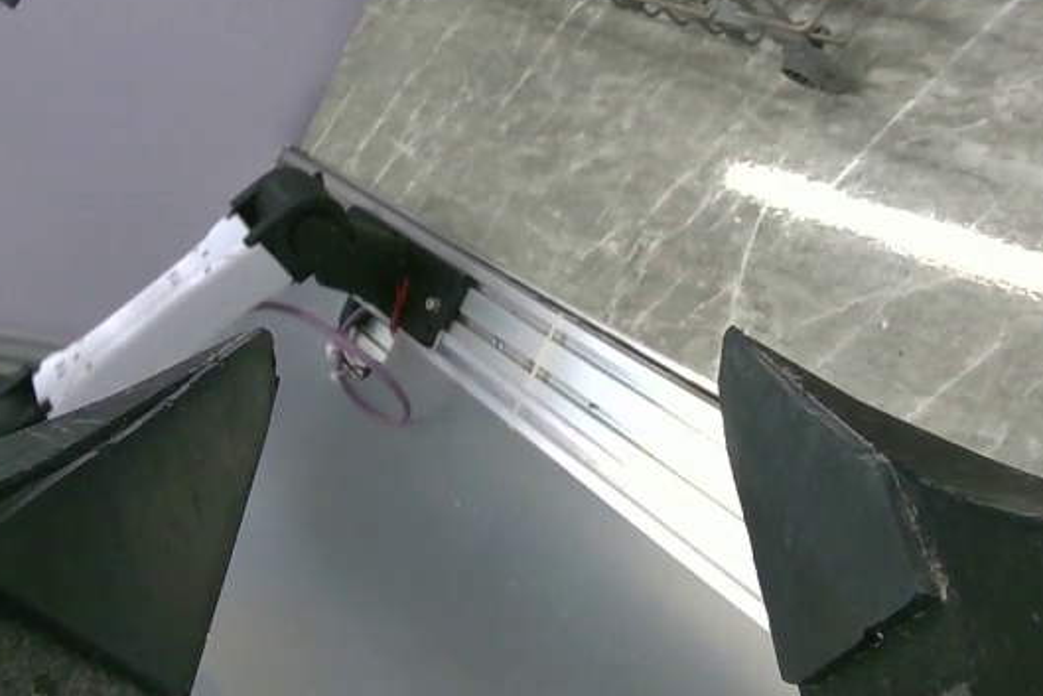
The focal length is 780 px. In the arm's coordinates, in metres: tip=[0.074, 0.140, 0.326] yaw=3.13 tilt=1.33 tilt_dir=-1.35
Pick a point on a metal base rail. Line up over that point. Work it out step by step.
Metal base rail: pixel (564, 363)
Where the gripper would land: (965, 463)
Gap right in the image ~ -0.244 m
Gap up in the image ~ 0.083 m
Image right, in the arm's axes = (cos(yaw), sin(yaw)) = (cos(3.13), sin(3.13)) = (-1.000, 0.012)
Image up, in the arm's axes = (-sin(yaw), cos(yaw)) = (-0.012, -1.000)
Move = gap right * image right + gap up * image up = -0.244 * (-1.000, 0.012) + 0.083 * (-0.012, -1.000) = (0.243, -0.086) m
Goal = tip + move = (0.074, 0.140) + (0.243, -0.086) = (0.317, 0.054) m
Length of the move = sqrt(0.243**2 + (-0.086)**2) = 0.258 m
Lined up before moving (within 0.02 m)? 0.258 >= 0.02, so no
